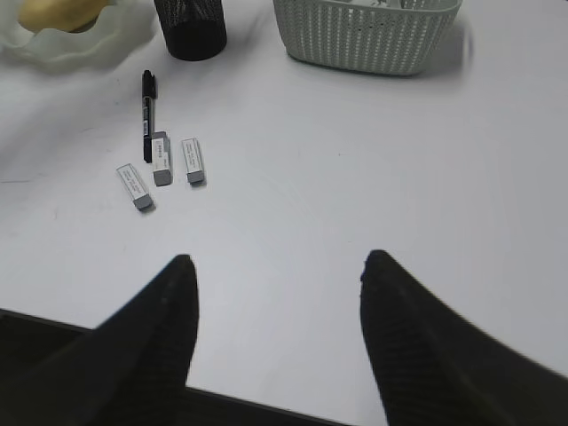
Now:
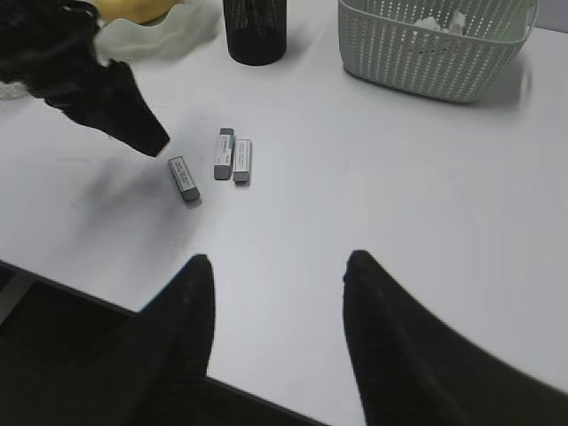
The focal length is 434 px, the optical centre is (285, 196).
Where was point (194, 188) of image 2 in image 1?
[146, 195]
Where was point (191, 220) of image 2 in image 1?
[147, 228]
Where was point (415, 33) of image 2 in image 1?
[351, 11]
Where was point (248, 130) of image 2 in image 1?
[197, 128]
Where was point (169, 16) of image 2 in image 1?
[99, 19]
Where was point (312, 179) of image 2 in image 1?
[267, 171]
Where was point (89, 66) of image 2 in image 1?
moved
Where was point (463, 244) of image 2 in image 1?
[421, 216]
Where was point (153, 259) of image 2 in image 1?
[111, 274]
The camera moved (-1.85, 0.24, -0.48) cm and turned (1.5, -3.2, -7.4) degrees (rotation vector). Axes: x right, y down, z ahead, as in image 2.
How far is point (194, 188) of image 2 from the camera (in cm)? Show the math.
In image 1: (146, 195)
Lens distortion: small
Without the rotation = (146, 195) rotated by (-1.5, 3.2, 7.4) degrees = (173, 190)
Parallax in x = 173 − 194 = -21 px
Pixels from centre = 173 − 285 = -112 px
Depth = (focal length × move right − pixels from centre × move ahead) / parallax = (434 × (-1.85) − (-112) × (-0.48)) / (-21) = (-802.9 − 53.76) / (-21) = -856.66 / (-21) = 40.8 cm
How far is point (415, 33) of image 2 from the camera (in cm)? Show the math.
In image 1: (351, 11)
Lens distortion: small
Without the rotation = (351, 11) rotated by (-1.5, 3.2, 7.4) degrees = (398, 34)
Parallax in x = 398 − 415 = -17 px
Pixels from centre = 398 − 285 = 113 px
Depth = (focal length × move right − pixels from centre × move ahead) / parallax = (434 × (-1.85) − 113 × (-0.48)) / (-17) = (-802.9 − (-54.24)) / (-17) = -748.66 / (-17) = 44.0 cm
